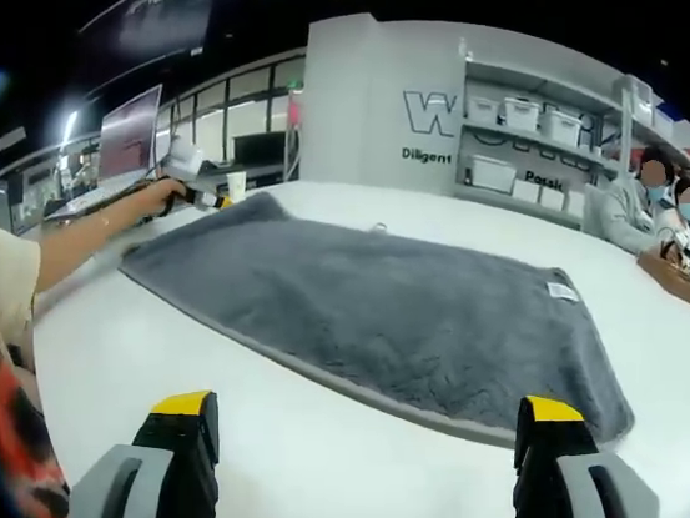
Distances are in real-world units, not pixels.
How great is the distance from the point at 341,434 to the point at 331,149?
289.1cm

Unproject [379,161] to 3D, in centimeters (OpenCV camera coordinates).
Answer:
(36.1, -104.5, 267.1)

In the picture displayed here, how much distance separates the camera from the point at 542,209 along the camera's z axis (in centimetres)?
175.8

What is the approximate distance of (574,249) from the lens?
1.701 ft

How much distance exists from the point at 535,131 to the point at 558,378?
229.7 cm

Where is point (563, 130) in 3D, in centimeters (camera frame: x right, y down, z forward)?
(165.6, -105.2, 133.3)

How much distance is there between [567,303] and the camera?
25.4 centimetres

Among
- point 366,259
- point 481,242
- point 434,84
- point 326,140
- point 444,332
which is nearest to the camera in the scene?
point 444,332

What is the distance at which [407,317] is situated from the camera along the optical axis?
23.9cm

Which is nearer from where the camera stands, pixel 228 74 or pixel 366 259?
pixel 366 259

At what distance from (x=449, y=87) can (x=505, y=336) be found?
109.61 inches

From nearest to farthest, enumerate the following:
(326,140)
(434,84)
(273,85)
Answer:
(434,84)
(326,140)
(273,85)

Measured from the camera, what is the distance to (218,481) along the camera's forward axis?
0.10m

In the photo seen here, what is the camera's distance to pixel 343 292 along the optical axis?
10.97 inches

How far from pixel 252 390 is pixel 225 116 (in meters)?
5.08

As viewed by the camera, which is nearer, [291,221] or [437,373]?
[437,373]

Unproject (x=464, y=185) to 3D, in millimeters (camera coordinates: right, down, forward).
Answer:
(1012, -647, 2035)

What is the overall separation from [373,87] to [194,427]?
118.16 inches

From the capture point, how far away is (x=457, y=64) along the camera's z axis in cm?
197.4

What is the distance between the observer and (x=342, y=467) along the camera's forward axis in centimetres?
11.4

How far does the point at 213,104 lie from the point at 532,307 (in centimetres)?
549.5

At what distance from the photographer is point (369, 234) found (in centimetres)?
46.0

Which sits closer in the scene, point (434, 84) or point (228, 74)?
point (434, 84)
